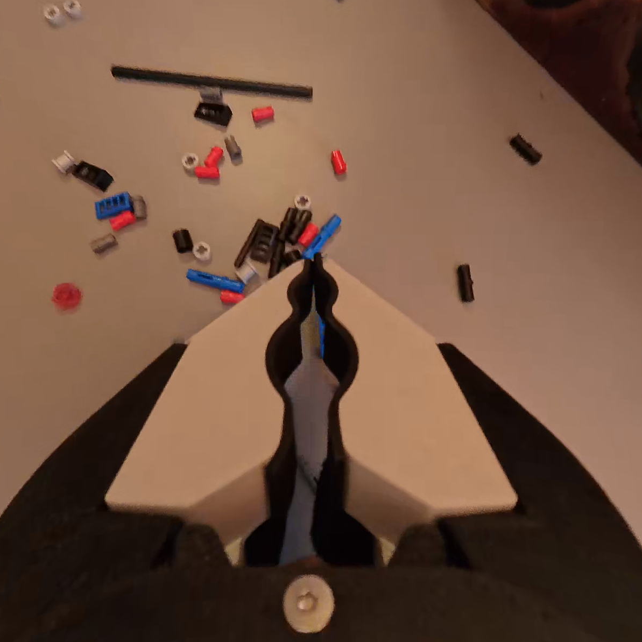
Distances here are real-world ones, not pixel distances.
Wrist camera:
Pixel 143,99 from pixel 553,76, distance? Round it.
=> About 20 centimetres.
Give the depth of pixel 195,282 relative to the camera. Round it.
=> About 18 centimetres.
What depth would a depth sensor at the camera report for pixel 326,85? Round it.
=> About 21 centimetres.
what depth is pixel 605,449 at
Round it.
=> About 18 centimetres.
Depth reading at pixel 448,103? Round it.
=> About 21 centimetres.
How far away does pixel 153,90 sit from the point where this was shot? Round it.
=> About 20 centimetres.
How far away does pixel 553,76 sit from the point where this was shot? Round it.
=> About 21 centimetres.
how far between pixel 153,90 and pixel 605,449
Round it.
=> About 26 centimetres.
